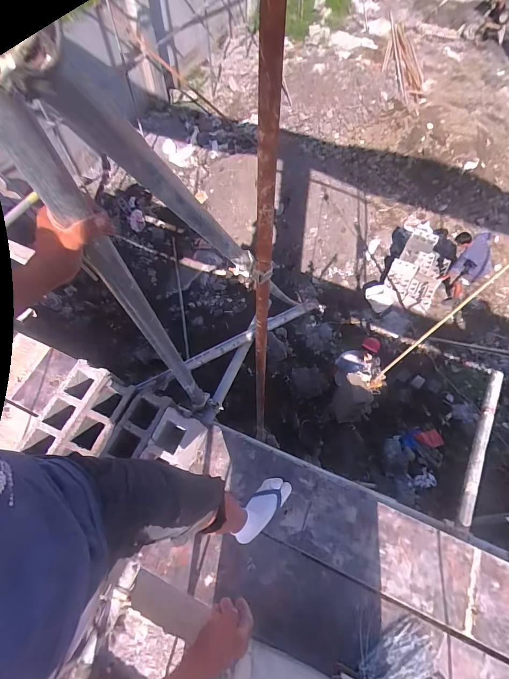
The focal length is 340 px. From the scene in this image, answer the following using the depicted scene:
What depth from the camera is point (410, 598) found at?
3.207 feet

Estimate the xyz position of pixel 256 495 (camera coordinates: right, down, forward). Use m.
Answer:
(0.006, 0.484, 1.060)

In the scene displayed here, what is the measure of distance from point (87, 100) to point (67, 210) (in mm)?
139

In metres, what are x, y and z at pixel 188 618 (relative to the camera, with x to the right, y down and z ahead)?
(-0.196, 0.830, 1.015)

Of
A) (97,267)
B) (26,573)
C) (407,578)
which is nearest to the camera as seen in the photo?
(26,573)

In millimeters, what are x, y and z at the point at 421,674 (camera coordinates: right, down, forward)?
(434, 871, 886)

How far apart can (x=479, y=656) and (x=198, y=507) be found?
920 mm

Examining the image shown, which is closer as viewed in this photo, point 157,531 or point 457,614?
point 157,531

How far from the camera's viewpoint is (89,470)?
1.778 feet

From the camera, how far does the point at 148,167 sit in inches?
16.73

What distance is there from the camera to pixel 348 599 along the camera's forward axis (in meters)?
0.983

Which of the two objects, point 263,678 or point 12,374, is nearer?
point 263,678

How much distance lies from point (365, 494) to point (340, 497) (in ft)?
0.282

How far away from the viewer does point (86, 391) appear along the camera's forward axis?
108.0 centimetres

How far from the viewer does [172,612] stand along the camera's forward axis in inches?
40.47

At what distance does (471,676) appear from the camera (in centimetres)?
90.2

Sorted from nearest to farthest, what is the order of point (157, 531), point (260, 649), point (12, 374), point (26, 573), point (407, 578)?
point (26, 573)
point (157, 531)
point (260, 649)
point (407, 578)
point (12, 374)

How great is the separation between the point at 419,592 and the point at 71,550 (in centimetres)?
104.2

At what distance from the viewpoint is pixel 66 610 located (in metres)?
0.353

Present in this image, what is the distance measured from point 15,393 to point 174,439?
62.5 centimetres

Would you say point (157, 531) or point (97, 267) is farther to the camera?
point (157, 531)

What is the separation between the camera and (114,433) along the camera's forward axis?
1039mm

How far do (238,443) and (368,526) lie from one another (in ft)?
1.580
